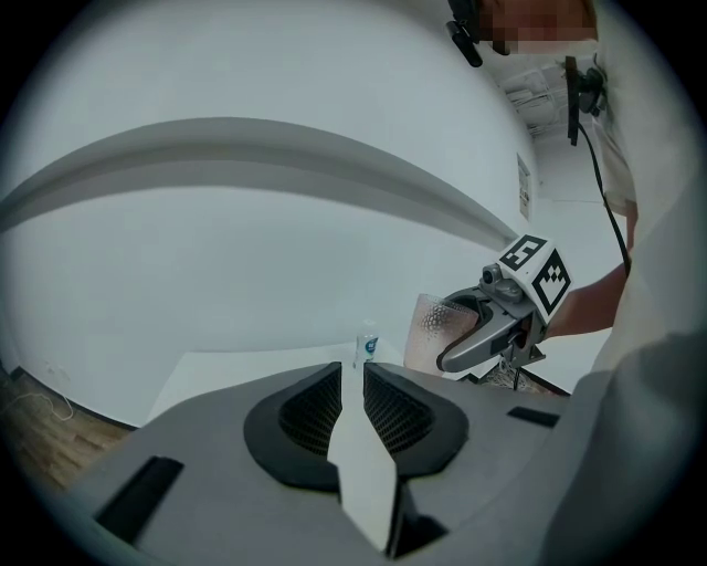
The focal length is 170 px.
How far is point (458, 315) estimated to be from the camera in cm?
15.9

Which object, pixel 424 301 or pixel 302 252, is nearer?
pixel 424 301

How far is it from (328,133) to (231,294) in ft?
1.984

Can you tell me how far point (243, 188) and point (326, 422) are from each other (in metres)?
0.647

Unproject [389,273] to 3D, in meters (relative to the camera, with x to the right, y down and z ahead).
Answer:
(0.149, -0.043, 0.740)

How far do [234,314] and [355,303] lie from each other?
469 millimetres

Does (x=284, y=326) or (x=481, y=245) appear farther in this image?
(x=481, y=245)

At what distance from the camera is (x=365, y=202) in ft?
2.056

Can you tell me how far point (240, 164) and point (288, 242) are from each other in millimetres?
326

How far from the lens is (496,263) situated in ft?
0.609

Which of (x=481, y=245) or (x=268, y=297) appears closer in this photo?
(x=268, y=297)

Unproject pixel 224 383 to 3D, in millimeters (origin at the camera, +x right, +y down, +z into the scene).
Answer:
(-373, 284, 361)

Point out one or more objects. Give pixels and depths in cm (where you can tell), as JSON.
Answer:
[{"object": "dimpled cup", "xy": [436, 328], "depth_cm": 16.7}, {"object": "small clear bottle", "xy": [366, 343]}]

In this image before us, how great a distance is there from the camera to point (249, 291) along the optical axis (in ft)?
1.729

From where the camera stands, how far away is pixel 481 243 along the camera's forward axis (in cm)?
101.7

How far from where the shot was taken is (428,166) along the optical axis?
0.538m

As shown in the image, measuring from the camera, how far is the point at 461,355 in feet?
0.463

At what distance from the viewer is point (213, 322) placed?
0.491m
